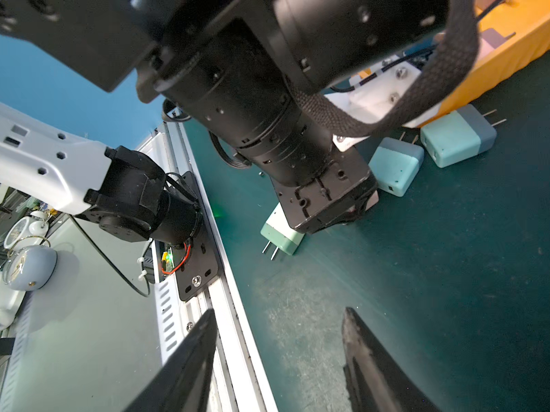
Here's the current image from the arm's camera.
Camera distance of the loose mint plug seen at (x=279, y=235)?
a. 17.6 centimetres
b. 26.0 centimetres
b.

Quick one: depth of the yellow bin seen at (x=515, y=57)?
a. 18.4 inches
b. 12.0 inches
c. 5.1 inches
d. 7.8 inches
d.

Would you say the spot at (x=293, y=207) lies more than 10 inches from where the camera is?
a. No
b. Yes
a.

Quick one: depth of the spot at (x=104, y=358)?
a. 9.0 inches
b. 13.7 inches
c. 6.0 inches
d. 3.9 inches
b.

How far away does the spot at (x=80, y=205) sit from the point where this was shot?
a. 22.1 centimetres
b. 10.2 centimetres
a.

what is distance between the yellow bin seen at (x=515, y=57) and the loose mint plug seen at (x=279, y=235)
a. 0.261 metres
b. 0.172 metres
a.

